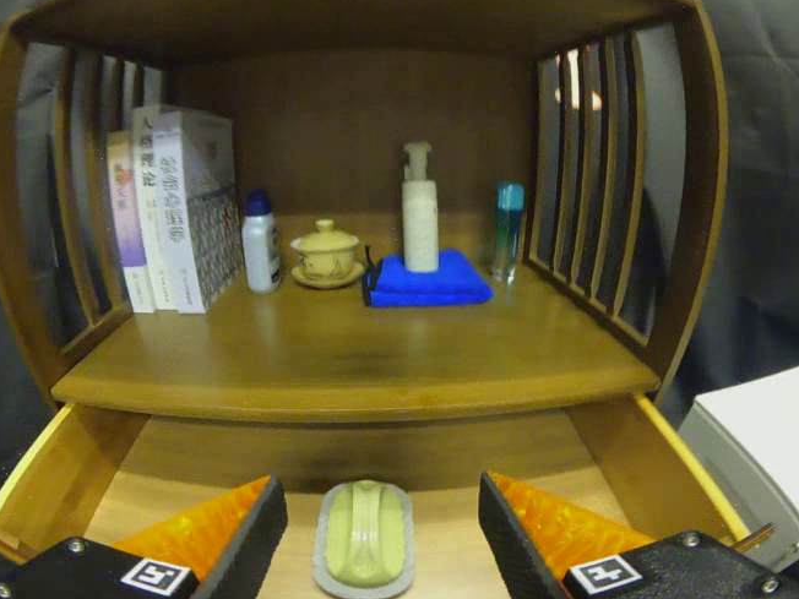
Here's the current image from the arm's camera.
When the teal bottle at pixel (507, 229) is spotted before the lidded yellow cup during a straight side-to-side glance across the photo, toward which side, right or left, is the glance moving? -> left
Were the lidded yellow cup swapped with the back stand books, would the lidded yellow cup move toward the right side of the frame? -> no
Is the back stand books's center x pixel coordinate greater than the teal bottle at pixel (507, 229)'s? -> no
